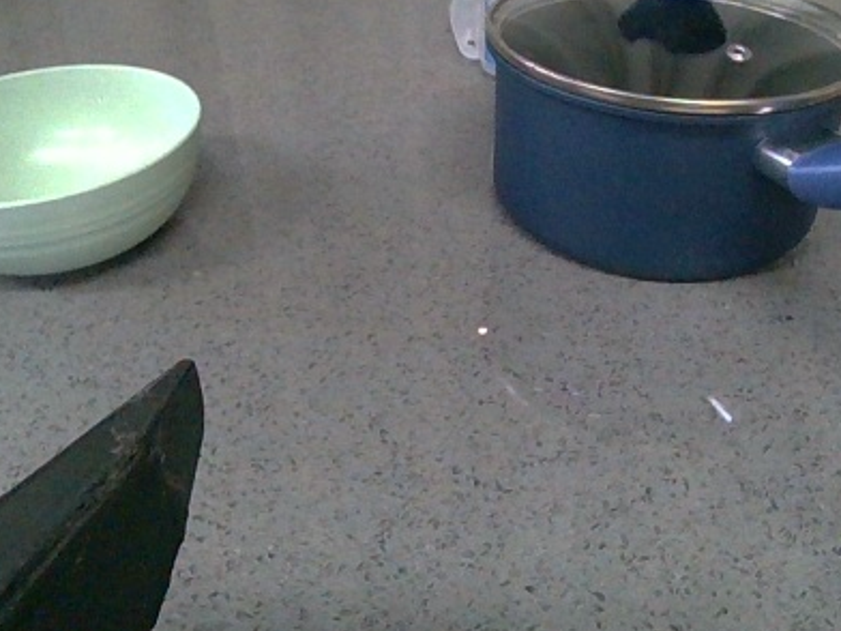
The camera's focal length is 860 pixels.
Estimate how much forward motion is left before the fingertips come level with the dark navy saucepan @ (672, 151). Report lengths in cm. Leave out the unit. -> 22.4
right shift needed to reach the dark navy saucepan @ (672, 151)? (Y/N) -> Y
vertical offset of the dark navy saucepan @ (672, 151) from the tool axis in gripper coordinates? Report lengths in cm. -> down 8.5
